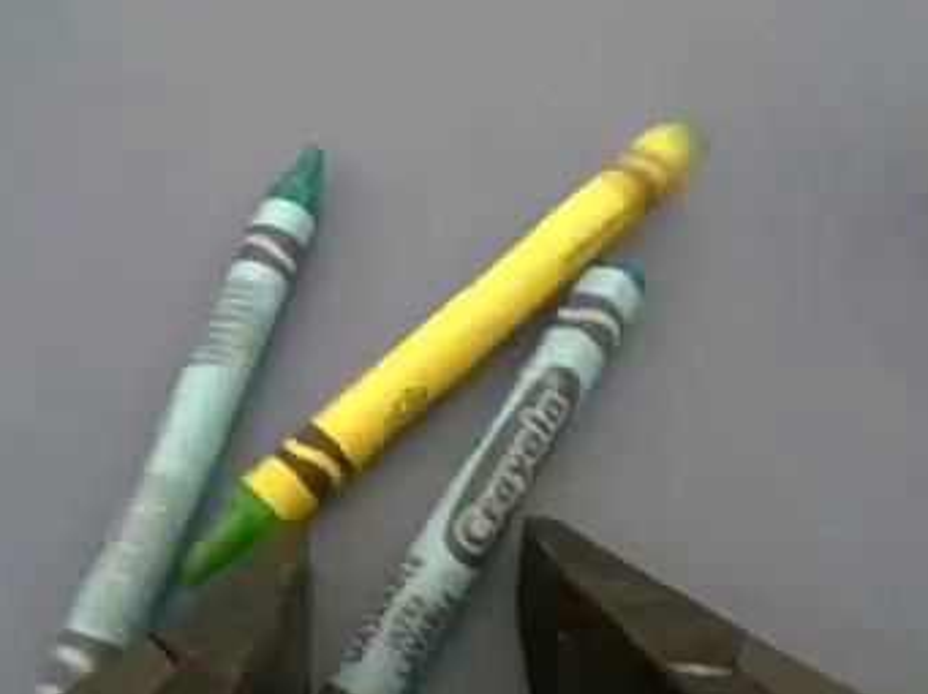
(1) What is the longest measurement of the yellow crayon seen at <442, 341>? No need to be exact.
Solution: 10 centimeters end to end.
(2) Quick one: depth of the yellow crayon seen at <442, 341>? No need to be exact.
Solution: Looks like 12 centimeters.
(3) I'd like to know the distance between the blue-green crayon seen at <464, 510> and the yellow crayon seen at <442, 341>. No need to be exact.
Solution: Estimated: 2 centimeters.
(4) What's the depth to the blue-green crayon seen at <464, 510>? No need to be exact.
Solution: 11 centimeters from the camera.
